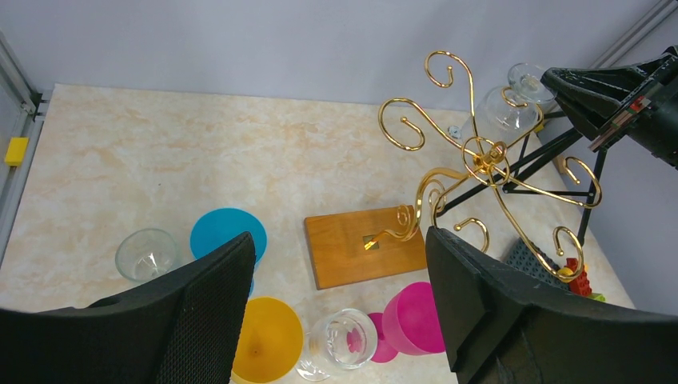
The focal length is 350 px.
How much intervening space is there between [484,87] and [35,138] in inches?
36.53

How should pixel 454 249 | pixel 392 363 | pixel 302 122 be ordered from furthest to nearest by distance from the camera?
pixel 302 122 → pixel 392 363 → pixel 454 249

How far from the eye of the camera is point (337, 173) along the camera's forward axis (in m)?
0.690

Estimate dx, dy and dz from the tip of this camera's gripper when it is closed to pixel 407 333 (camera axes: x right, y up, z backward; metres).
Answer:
(0.072, -0.142, -0.244)

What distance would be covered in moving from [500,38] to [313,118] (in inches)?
17.11

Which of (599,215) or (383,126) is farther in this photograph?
(599,215)

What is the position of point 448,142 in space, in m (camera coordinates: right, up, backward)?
(0.249, 0.118, -0.831)

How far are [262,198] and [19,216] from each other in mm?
344

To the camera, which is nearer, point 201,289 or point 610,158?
point 201,289

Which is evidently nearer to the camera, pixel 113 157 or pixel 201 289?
pixel 201 289

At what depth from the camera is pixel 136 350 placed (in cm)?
6.2

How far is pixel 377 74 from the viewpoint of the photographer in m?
0.753

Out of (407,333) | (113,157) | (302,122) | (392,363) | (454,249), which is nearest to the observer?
(454,249)

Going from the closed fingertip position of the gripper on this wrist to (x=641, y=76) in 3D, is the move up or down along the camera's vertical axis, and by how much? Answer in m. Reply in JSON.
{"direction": "up", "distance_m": 0.138}

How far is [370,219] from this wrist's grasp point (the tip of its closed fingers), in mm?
488

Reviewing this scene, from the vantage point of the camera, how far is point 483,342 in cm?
9.0

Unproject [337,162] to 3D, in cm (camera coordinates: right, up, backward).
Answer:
(-1.5, 6.1, -70.5)

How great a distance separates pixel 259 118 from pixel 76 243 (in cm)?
37.7

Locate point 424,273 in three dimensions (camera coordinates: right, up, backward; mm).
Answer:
(145, -148, -629)

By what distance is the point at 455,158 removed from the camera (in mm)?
811

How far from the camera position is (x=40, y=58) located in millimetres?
571

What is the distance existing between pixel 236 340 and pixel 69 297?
480 mm

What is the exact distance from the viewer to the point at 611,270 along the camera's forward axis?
764 mm

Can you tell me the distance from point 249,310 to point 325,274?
20.7 centimetres

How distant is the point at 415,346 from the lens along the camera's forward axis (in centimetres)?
38.8

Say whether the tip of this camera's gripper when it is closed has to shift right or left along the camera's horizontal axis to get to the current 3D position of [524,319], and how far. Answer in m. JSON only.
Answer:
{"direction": "right", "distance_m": 0.037}

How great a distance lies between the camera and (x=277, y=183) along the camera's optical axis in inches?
25.13
